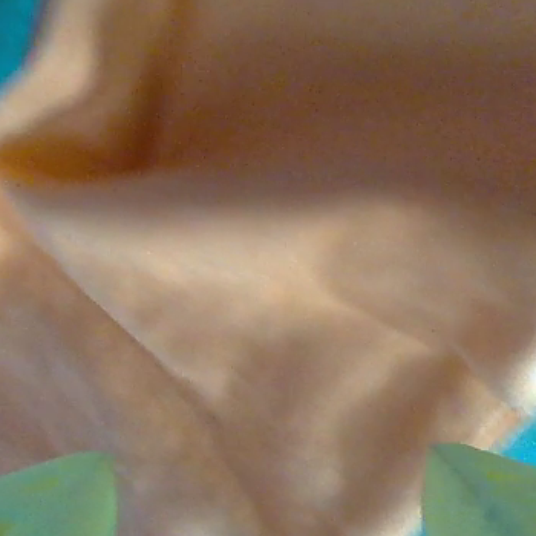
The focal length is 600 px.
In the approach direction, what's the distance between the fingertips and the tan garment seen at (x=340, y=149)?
Approx. 0.11 meters.
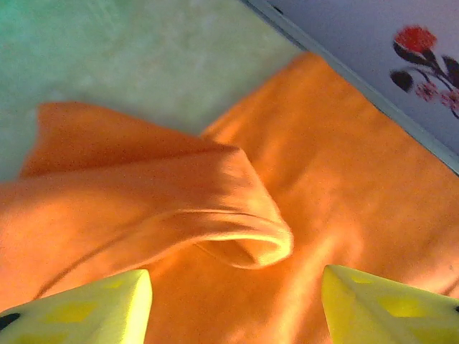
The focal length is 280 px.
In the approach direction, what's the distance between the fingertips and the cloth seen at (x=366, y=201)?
Approx. 0.12 meters.
